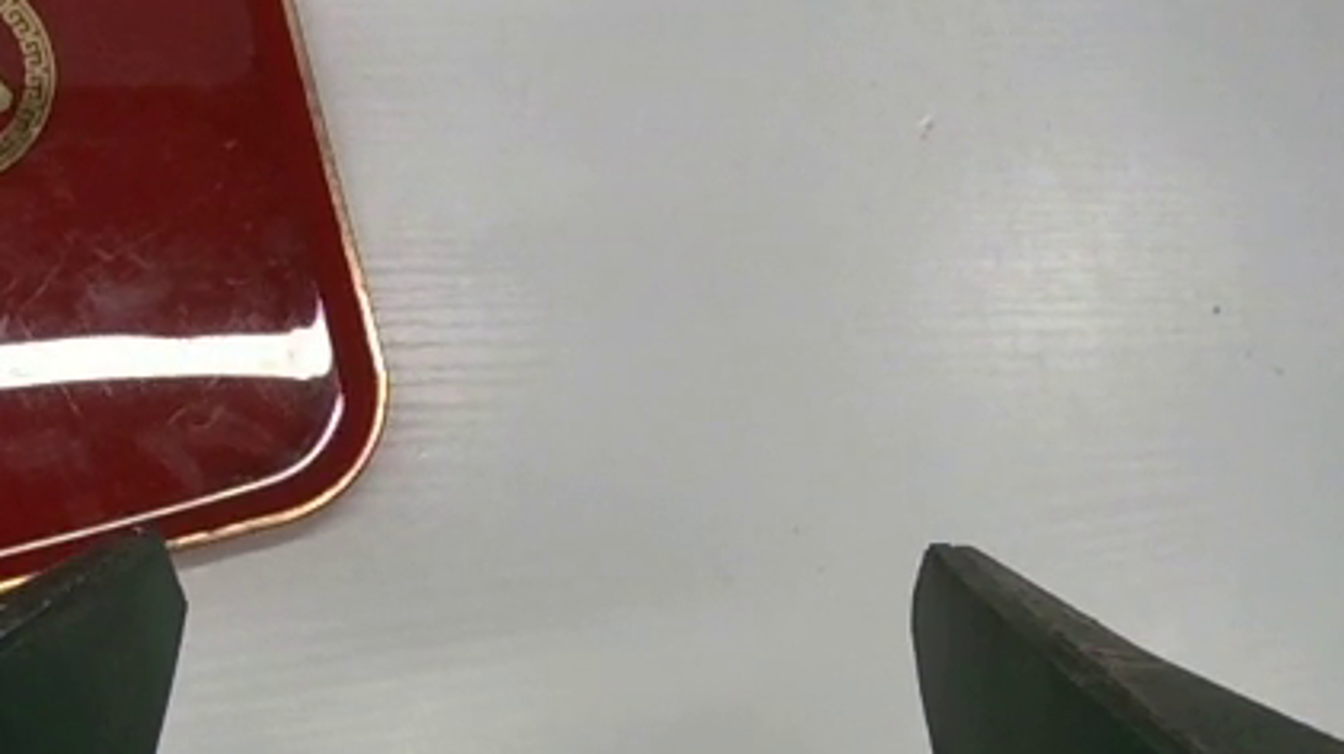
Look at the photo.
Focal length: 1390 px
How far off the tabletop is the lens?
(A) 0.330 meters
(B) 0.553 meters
A
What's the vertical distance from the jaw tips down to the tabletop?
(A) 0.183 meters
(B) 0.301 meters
A
